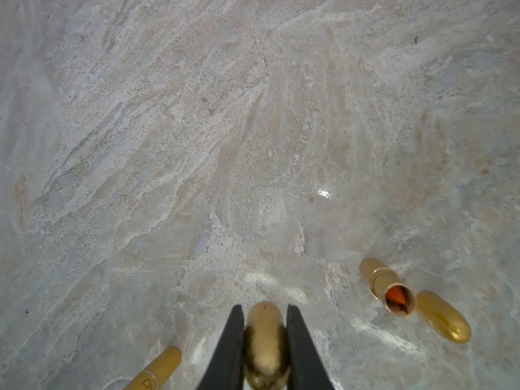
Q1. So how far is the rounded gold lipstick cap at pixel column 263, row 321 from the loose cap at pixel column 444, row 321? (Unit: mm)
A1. Looks like 126mm.

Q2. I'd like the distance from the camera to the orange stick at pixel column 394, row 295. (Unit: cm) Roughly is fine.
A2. About 12cm from the camera.

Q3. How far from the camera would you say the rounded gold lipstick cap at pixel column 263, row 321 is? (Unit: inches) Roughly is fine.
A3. Its depth is about 3in.

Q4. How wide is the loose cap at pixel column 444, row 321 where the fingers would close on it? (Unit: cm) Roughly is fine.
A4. Probably around 2cm.

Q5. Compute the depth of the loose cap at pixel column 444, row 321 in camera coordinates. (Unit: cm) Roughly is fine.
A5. The camera is 14cm from the loose cap at pixel column 444, row 321.

